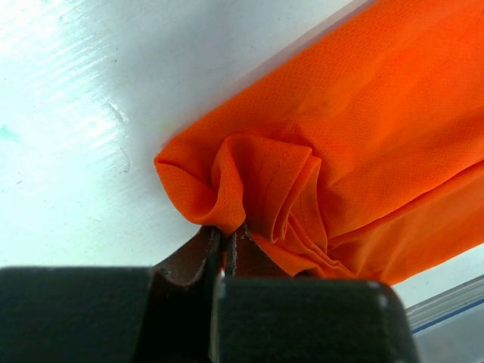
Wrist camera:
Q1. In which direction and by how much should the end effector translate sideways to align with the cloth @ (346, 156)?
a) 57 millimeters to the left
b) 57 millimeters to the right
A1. b

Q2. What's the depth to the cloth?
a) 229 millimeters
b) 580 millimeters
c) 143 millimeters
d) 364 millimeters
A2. c

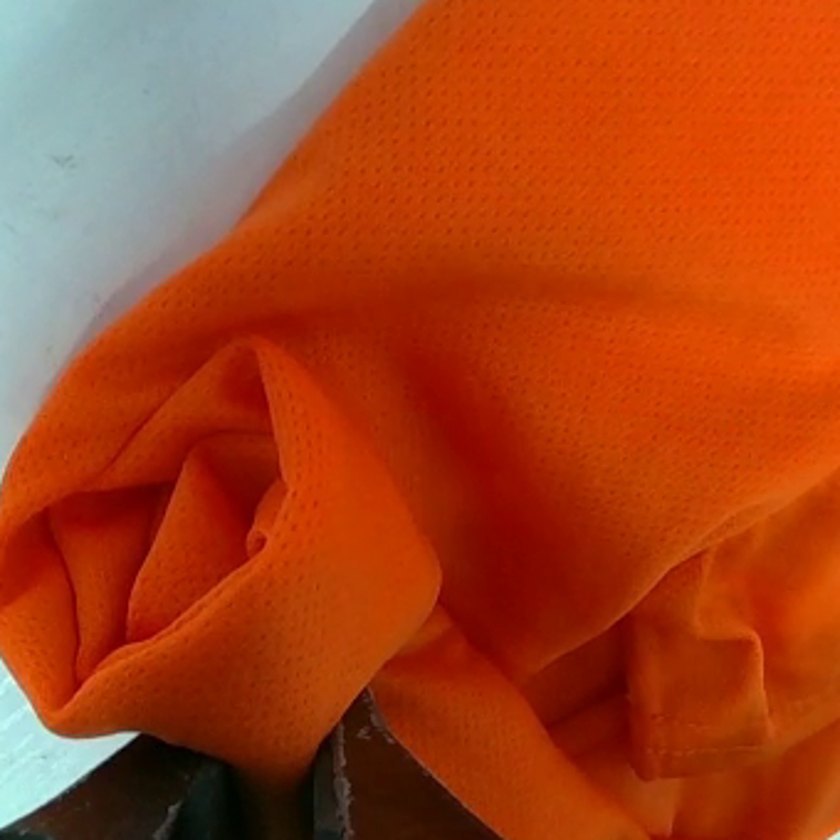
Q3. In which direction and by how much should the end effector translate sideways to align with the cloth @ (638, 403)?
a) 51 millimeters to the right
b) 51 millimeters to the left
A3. a

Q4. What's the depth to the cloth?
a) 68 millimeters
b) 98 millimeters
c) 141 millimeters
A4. c

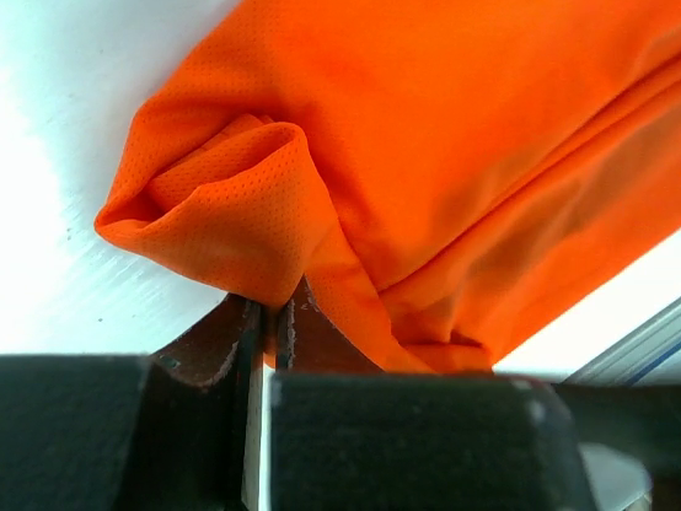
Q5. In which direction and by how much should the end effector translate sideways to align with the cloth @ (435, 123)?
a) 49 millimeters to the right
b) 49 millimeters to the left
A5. a

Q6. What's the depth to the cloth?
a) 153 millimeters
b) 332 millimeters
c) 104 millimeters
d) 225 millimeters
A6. a

